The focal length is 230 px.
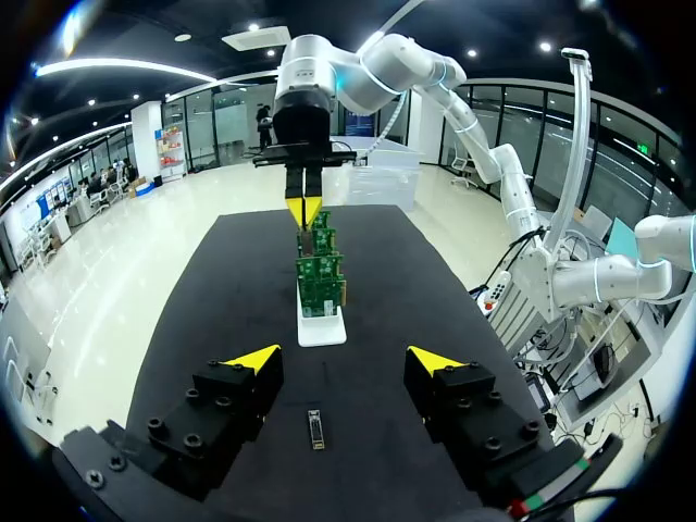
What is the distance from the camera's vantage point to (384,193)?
8.414ft

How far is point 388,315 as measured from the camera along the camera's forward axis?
0.422 m

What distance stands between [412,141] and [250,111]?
4.005 m

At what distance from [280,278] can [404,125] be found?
560.5 centimetres

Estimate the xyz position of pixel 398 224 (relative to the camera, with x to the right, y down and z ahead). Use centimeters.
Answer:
(16.2, -13.4, 74.5)

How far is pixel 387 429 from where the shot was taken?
248 mm

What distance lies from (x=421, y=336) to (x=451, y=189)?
14.167 ft

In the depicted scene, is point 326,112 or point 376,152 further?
point 376,152

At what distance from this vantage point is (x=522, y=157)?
9.748ft

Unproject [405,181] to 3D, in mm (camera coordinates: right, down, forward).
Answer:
(660, -999, 2556)

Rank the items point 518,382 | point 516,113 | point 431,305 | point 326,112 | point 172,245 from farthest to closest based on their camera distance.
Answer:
point 516,113, point 172,245, point 431,305, point 518,382, point 326,112

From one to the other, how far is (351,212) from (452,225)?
7.286 ft

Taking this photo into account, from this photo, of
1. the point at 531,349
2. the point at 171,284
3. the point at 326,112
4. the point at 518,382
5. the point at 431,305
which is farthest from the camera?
the point at 171,284

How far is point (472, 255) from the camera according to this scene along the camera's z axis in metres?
2.087

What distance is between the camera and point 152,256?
1.839 m

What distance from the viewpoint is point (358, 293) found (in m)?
0.469

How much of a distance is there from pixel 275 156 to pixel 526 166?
179.29 inches

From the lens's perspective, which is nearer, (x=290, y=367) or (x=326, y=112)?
(x=326, y=112)

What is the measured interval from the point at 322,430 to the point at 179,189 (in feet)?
17.274

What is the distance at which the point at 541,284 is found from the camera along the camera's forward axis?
50.6 centimetres

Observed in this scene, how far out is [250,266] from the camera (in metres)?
0.522

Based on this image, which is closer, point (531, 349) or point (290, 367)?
point (290, 367)

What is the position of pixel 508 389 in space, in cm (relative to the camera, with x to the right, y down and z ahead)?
(26.8, 21.1, 27.4)
